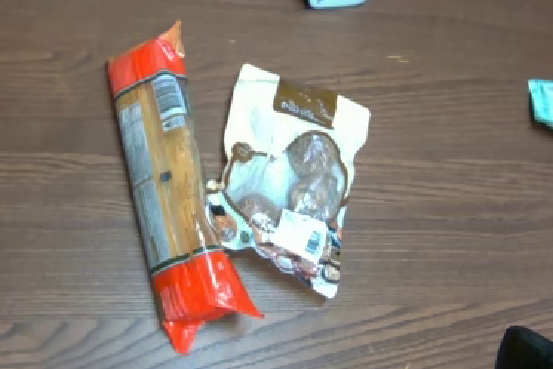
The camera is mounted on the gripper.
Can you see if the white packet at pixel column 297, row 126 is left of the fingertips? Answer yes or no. no
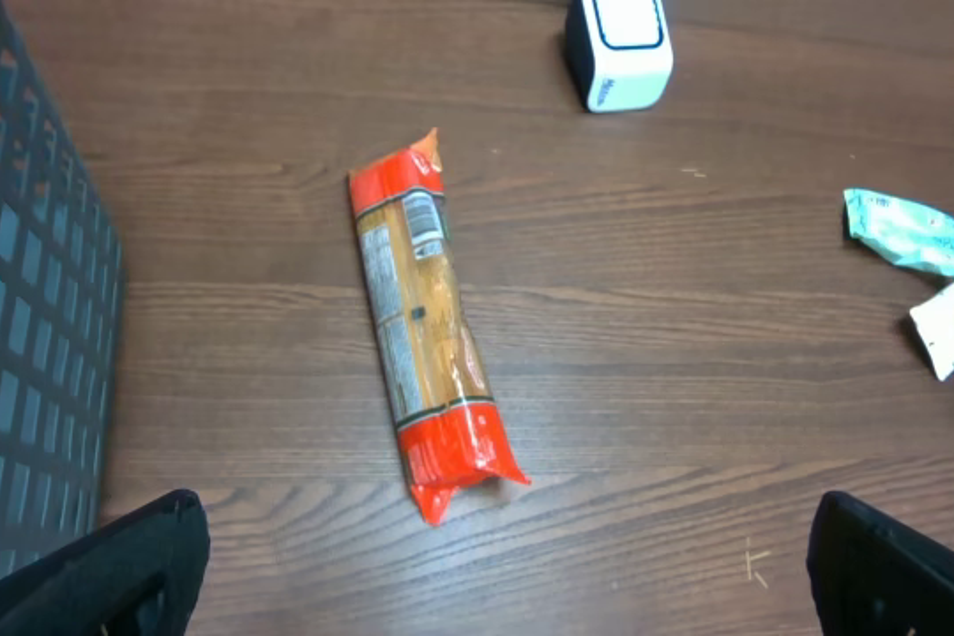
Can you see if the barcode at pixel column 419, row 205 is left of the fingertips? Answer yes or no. yes
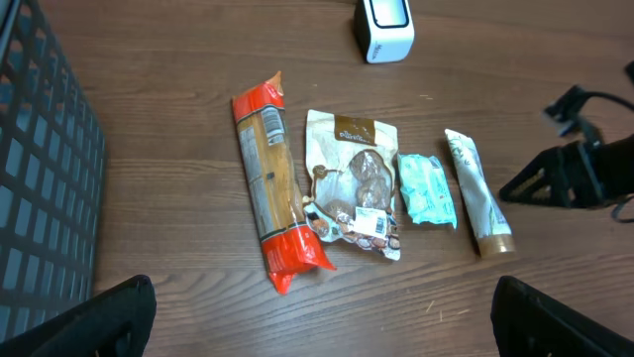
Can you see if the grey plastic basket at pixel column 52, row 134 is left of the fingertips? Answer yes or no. yes
